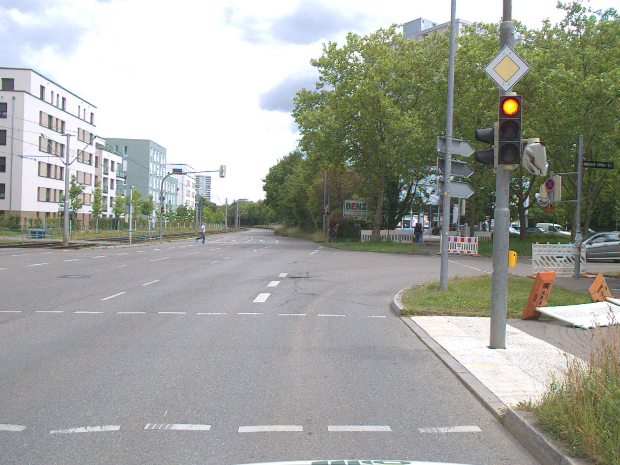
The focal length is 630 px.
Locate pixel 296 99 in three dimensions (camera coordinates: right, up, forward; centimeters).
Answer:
(-96, 910, 4477)

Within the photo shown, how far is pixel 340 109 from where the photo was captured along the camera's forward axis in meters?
43.1

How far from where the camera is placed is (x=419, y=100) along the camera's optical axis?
140 feet

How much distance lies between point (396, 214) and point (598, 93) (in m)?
25.3

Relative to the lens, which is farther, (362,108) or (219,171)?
(219,171)

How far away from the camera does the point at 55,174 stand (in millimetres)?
80612

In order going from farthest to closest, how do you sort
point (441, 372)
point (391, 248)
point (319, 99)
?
1. point (319, 99)
2. point (391, 248)
3. point (441, 372)

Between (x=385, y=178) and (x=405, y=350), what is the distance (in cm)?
4775

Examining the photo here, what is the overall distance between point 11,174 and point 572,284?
6795 centimetres

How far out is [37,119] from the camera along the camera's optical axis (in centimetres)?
7408

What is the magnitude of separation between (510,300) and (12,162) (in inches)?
2758

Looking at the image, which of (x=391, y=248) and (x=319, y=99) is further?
(x=319, y=99)

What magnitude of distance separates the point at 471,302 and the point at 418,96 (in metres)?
34.7

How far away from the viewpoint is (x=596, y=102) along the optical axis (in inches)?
1311

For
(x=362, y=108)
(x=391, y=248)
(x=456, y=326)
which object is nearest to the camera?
(x=456, y=326)

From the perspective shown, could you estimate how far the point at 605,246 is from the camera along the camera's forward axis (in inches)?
1285

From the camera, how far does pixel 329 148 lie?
154 feet

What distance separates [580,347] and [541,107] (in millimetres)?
32782

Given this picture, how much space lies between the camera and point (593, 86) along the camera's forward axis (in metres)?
30.8

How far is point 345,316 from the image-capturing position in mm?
10830

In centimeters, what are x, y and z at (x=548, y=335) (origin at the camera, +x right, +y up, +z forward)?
(346, -142, 897)

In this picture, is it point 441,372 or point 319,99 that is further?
point 319,99

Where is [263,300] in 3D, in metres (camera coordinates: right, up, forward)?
(-0.94, -1.32, 12.69)
